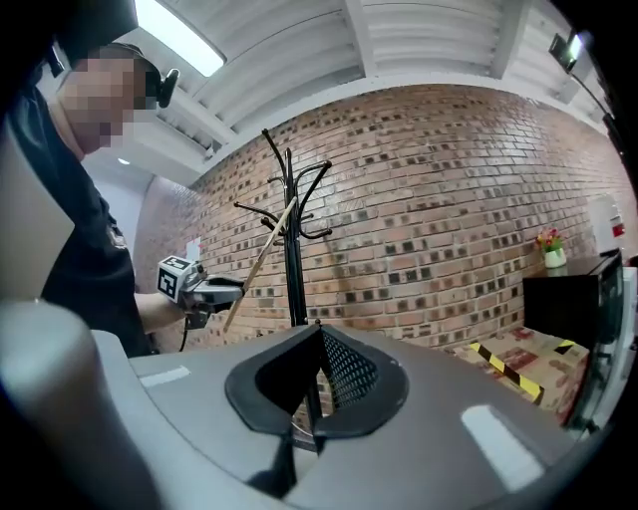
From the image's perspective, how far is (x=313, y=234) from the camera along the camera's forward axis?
75.7cm

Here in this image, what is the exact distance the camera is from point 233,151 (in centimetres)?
117.2

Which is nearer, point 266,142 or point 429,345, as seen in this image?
point 429,345

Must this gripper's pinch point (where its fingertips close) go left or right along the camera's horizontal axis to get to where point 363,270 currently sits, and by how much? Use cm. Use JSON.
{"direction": "right", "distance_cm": 18.6}

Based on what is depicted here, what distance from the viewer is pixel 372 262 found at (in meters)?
0.64

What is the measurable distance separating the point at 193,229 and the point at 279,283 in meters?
1.19

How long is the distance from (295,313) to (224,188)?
1.25 metres

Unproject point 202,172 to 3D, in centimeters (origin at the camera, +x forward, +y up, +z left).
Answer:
(134.8, 91.2, 137.6)

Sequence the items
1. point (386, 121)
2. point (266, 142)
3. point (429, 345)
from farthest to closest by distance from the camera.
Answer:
point (266, 142), point (386, 121), point (429, 345)

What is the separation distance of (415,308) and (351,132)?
3.281ft

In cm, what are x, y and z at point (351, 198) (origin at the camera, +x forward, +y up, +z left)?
(71.1, 26.2, -14.2)

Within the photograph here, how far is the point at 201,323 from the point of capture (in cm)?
26.9

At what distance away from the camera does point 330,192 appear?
0.75 metres

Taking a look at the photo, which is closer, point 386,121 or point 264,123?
point 386,121

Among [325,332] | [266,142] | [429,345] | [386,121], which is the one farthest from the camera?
[266,142]

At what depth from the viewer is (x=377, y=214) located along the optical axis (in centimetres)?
65.8

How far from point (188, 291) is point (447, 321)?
85.4cm

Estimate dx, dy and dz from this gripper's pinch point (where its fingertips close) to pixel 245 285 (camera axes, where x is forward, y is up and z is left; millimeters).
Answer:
(189, -18, 156)

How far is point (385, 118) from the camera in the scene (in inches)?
27.58

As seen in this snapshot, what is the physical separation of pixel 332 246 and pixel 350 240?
3.51 inches

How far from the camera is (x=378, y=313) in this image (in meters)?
0.60

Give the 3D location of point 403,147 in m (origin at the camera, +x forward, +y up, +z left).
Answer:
(0.647, 0.550, -0.425)

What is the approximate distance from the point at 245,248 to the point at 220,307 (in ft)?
2.20

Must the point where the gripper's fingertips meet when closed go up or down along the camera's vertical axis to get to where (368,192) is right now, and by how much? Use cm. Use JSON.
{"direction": "up", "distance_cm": 34.0}

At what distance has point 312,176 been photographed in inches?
31.75

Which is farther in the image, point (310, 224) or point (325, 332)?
point (310, 224)

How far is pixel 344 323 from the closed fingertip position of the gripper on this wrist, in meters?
0.61
